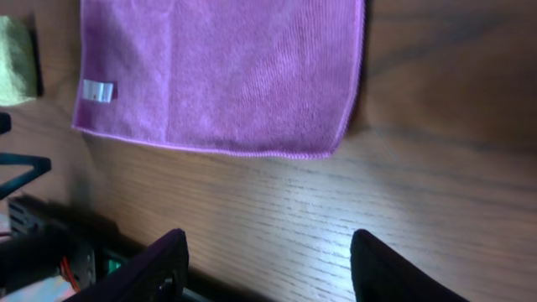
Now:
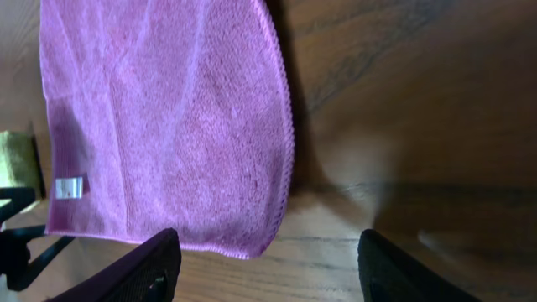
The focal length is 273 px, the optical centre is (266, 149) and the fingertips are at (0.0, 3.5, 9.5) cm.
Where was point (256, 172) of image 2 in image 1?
[315, 108]
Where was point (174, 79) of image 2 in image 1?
[252, 20]
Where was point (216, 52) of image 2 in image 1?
[312, 12]
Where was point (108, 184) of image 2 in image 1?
[146, 95]
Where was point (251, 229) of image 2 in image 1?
[311, 144]
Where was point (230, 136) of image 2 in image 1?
[298, 78]
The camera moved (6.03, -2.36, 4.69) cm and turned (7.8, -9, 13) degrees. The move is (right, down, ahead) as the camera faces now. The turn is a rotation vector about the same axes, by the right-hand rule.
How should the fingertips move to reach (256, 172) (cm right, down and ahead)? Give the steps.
In image 1: (315, 108)
Lens distortion: small
Without the rotation = (315, 108) rotated by (-7.8, 9, -13) degrees = (353, 129)
Disparity in x = 353 − 256 = 97 px
Pixels from centre = 353 − 266 = 87 px
Depth = (focal length × move right − pixels from centre × move ahead) / disparity = (273 × 6.03 − 87 × 4.69) / 97 = (1646.19 − 408.03) / 97 = 1238.16 / 97 = 12.8 cm
Right of the camera = (x − centre x) × depth / focal length = (256 − 266) × 12.8 / 273 = -0.5 cm
Down from the camera = (y − centre y) × depth / focal length = (172 − 149) × 12.8 / 273 = 1.1 cm
Offset = (right, down, depth) − fingertips = (-0.5, 1.1, 12.8) − (0.0, 3.5, 9.5) = (-0.5, -2.4, 3.3) cm
If I closed now, would that point be between the fingertips? no
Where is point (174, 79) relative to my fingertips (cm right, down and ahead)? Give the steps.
In image 1: (252, 20)
Lens distortion: small
Without the rotation = (252, 20) rotated by (-7.8, 9, -13) degrees = (271, 64)
Disparity in x = 271 − 174 = 97 px
Pixels from centre = 271 − 266 = 5 px
Depth = (focal length × move right − pixels from centre × move ahead) / disparity = (273 × 6.03 − 5 × 4.69) / 97 = (1646.19 − 23.45) / 97 = 1622.74 / 97 = 16.7 cm
Right of the camera = (x − centre x) × depth / focal length = (174 − 266) × 16.7 / 273 = -5.6 cm
Down from the camera = (y − centre y) × depth / focal length = (79 − 149) × 16.7 / 273 = -4.3 cm
Offset = (right, down, depth) − fingertips = (-5.6, -4.3, 16.7) − (0.0, 3.5, 9.5) = (-5.6, -7.8, 7.2) cm
If I closed now, would that point be between the fingertips? no
